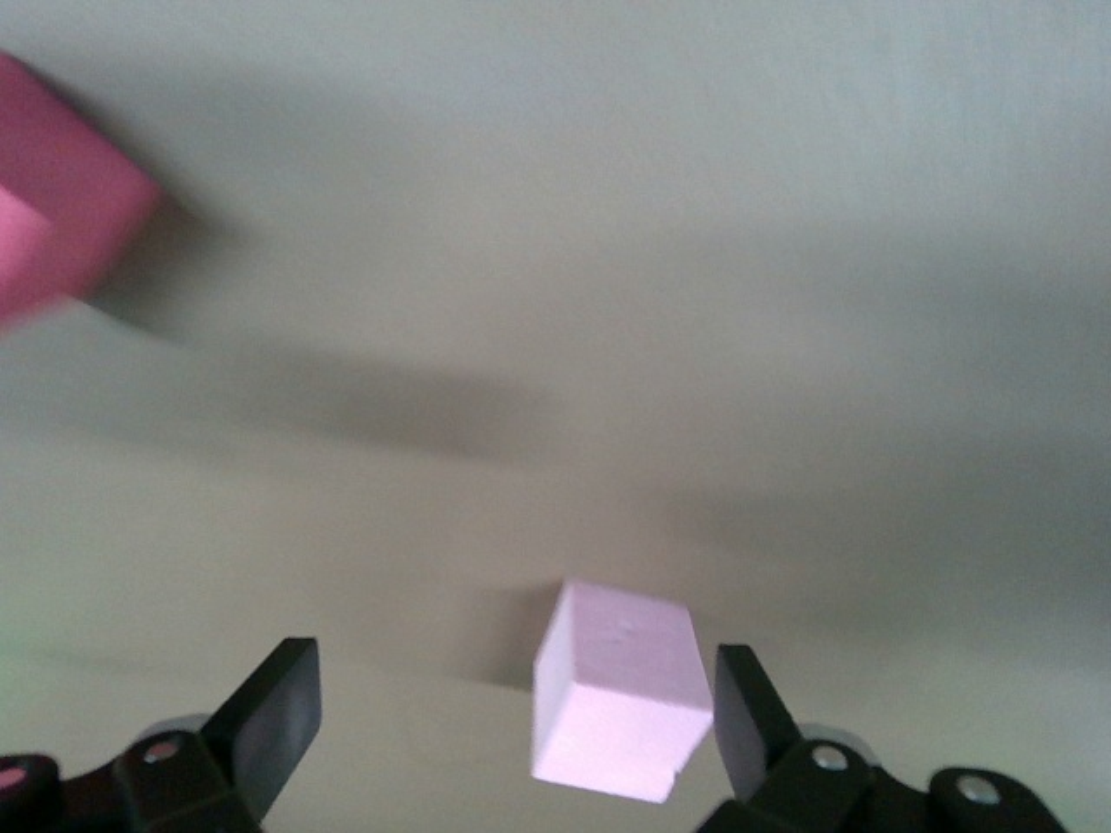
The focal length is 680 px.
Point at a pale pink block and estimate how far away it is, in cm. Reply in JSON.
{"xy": [617, 712], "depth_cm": 26.1}
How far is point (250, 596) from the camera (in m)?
0.318
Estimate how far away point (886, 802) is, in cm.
10.1
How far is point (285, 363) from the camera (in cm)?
26.4
